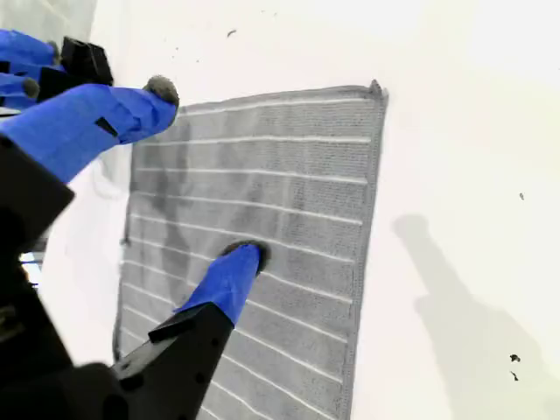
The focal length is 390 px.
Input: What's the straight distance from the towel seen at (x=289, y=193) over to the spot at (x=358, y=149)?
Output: ~61mm
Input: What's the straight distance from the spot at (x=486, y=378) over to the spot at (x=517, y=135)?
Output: ~115mm
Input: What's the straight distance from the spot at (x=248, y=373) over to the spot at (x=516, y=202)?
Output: ~215mm
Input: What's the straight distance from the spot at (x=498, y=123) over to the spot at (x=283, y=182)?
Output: ~136mm
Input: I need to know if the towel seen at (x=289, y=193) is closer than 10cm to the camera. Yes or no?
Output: no
